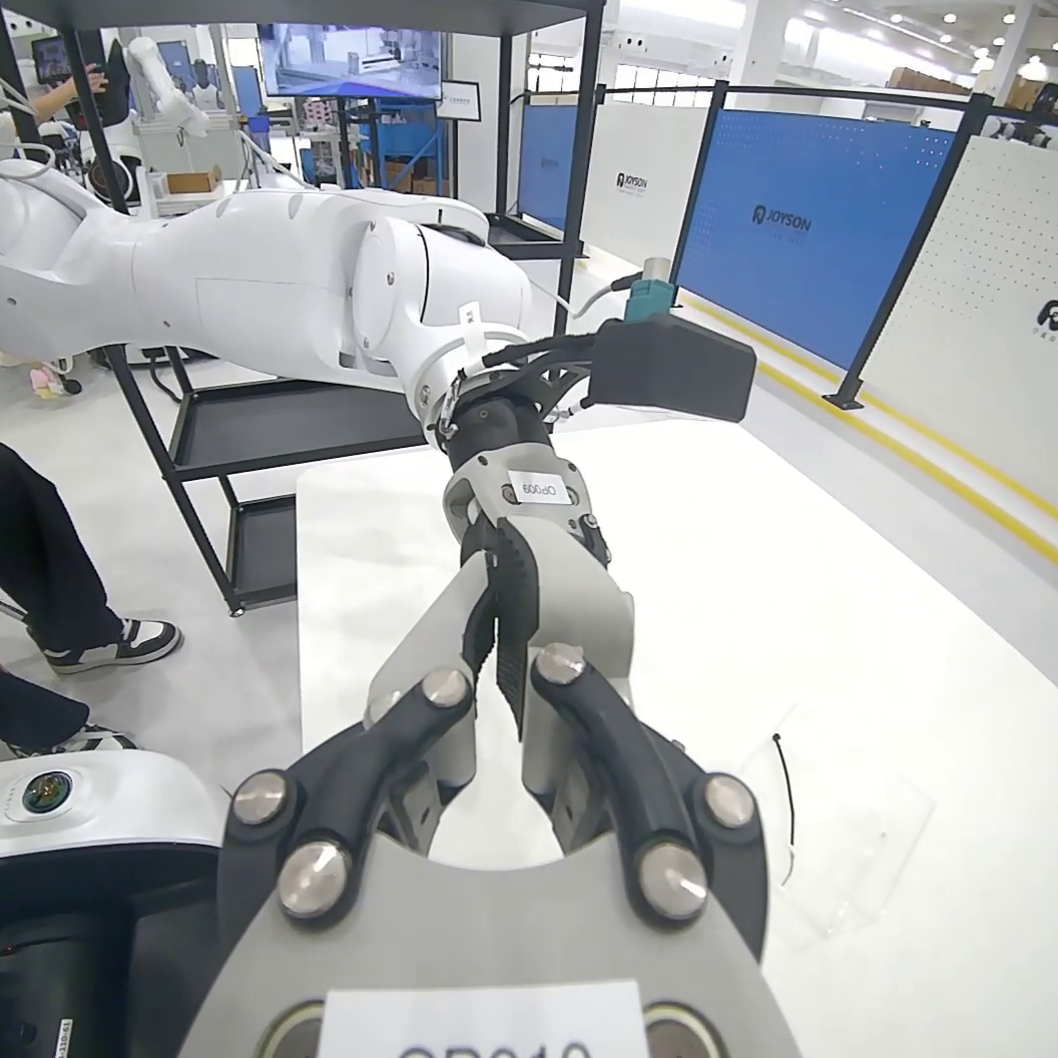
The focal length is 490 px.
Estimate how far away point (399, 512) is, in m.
0.475
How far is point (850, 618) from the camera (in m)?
0.421
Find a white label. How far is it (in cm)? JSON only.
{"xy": [553, 1019], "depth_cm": 4.6}
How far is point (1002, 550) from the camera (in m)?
1.366
